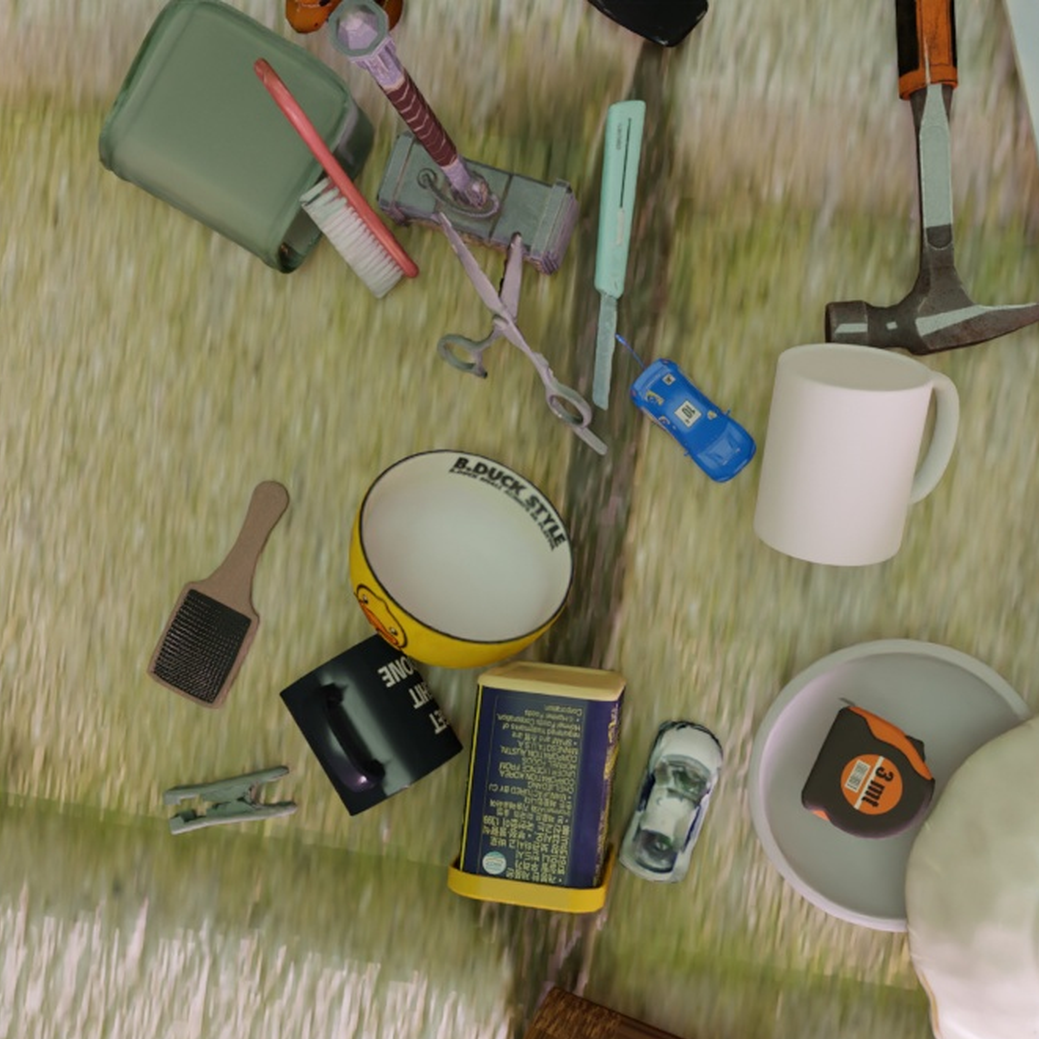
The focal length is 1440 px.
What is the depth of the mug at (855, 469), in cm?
72.6
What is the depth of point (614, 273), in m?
0.770
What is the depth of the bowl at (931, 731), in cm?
75.0
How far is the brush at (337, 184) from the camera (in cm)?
72.6
